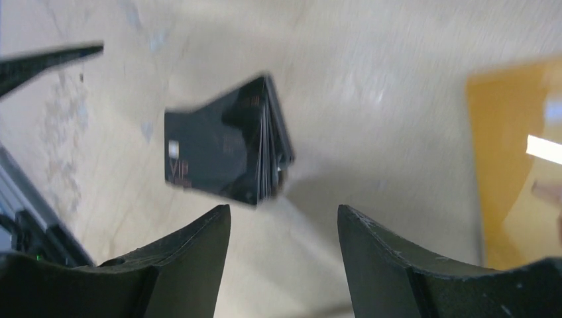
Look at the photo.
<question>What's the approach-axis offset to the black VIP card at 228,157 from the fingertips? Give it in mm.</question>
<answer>about 41mm</answer>
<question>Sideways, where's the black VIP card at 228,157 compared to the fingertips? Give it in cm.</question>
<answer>3.3cm left</answer>
